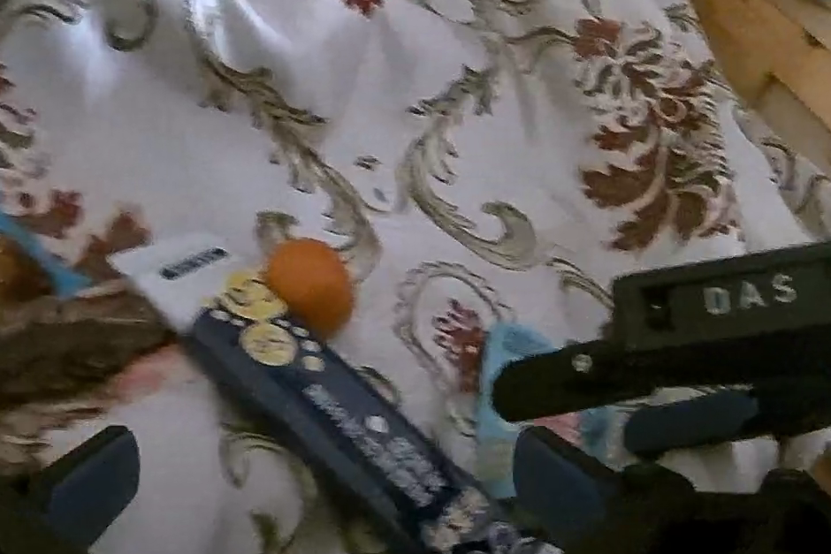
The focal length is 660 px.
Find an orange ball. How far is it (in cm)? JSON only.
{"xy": [309, 278], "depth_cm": 23.1}
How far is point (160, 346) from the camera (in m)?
0.205
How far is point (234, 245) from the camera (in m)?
0.254
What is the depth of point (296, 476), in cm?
18.6
